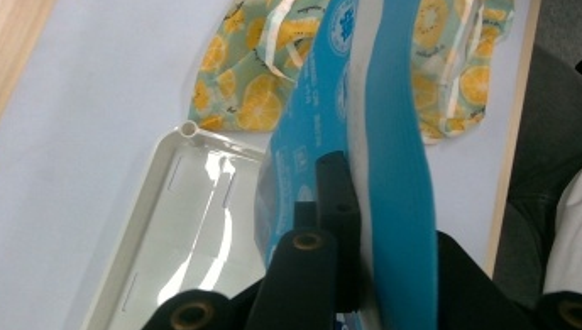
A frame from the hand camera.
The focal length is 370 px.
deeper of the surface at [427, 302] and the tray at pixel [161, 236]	the tray at pixel [161, 236]
